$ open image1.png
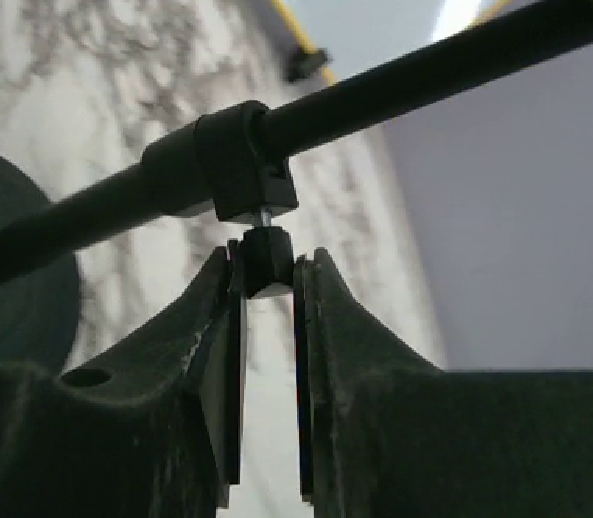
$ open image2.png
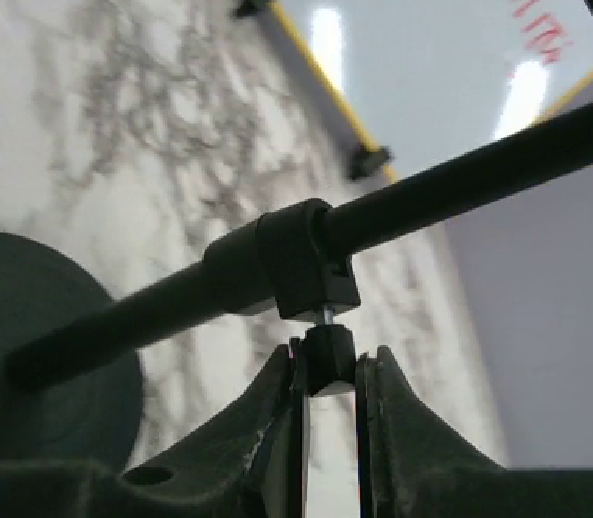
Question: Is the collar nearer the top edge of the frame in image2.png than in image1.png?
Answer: no

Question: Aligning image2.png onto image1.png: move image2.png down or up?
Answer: up

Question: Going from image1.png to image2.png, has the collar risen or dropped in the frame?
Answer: dropped

